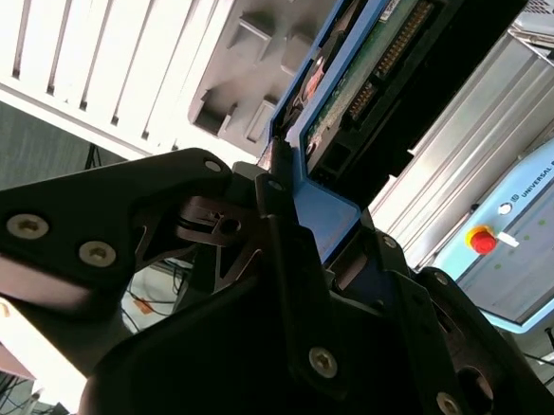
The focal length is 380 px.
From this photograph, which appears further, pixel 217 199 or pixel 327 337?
pixel 217 199

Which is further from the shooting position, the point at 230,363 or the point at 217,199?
the point at 217,199

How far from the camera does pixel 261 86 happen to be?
0.433m

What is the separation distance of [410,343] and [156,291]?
1533mm

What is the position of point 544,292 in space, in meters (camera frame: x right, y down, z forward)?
(0.408, 0.129, 0.557)

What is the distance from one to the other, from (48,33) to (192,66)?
16.1 cm

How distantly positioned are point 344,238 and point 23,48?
0.472 meters

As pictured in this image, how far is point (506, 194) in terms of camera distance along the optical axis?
0.457 metres

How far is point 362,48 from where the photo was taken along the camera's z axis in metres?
0.139

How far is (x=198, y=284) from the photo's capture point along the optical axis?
120.7 cm

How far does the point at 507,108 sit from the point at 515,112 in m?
0.011

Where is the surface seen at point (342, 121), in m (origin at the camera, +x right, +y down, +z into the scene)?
(0.022, -0.029, 0.128)

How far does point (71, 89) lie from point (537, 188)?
1.900ft

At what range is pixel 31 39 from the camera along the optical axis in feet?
1.396

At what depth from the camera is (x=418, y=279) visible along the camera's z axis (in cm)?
12.1

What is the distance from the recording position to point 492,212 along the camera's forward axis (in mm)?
470

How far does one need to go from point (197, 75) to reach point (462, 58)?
374mm

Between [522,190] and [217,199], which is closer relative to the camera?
[217,199]

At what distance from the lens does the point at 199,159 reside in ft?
0.369

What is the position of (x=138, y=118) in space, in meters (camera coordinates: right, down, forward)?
(-0.171, -0.110, 0.469)

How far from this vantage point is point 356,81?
0.429ft

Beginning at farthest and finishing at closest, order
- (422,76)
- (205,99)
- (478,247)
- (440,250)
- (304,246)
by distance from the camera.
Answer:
(440,250) > (478,247) > (205,99) > (422,76) > (304,246)

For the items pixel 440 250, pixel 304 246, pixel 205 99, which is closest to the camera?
pixel 304 246
